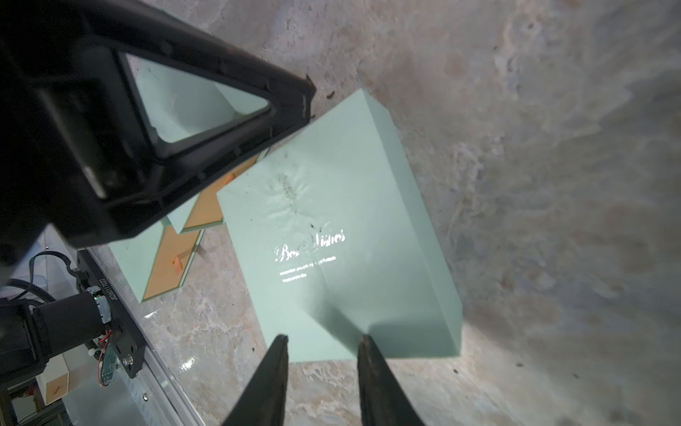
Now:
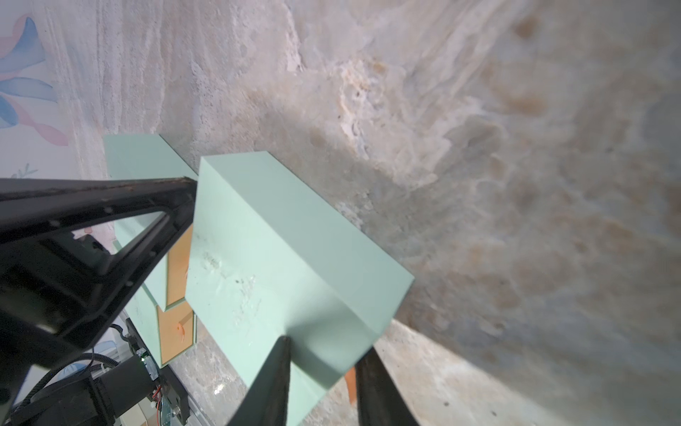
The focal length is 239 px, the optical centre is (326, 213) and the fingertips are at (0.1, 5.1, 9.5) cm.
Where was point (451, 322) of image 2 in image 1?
[558, 282]
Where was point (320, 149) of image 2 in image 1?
[454, 81]
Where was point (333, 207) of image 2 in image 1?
[449, 147]
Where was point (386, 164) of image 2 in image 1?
[539, 108]
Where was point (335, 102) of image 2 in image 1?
[496, 31]
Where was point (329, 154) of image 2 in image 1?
[465, 88]
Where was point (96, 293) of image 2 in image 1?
[158, 174]
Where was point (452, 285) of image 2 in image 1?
[575, 243]
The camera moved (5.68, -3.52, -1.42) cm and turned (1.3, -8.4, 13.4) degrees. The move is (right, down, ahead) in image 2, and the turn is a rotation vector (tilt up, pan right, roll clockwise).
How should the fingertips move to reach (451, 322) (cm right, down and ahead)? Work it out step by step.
Same point in image 1: (558, 282)
Lens distortion: small
Without the rotation = (558, 282) rotated by (-1.3, 8.4, -13.4) degrees = (653, 230)
Disparity in x = 653 − 451 = 202 px
Pixels from centre = 653 − 326 = 327 px
Depth = (focal length × move right − pixels from centre × move ahead) / disparity = (239 × 5.68 − 327 × (-1.42)) / 202 = (1357.52 − (-464.34)) / 202 = 1821.86 / 202 = 9.0 cm
Right of the camera ≈ 4.8 cm
Down from the camera ≈ 3.9 cm
From the fingertips = (right, down, depth) − fingertips = (4.8, 3.9, 9.0) − (0.1, 5.1, 9.5) = (4.7, -1.2, -0.5) cm
Between the fingers? maybe
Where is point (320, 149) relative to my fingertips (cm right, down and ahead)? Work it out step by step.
Same point in image 1: (454, 81)
Lens distortion: small
Without the rotation = (454, 81) rotated by (-1.3, 8.4, -13.4) degrees = (463, 45)
Disparity in x = 463 − 320 = 143 px
Pixels from centre = 463 − 326 = 137 px
Depth = (focal length × move right − pixels from centre × move ahead) / disparity = (239 × 5.68 − 137 × (-1.42)) / 143 = (1357.52 − (-194.54)) / 143 = 1552.06 / 143 = 10.9 cm
Right of the camera ≈ -0.3 cm
Down from the camera ≈ -2.7 cm
From the fingertips = (right, down, depth) − fingertips = (-0.3, -2.7, 10.9) − (0.1, 5.1, 9.5) = (-0.4, -7.8, 1.4) cm
Between the fingers? no
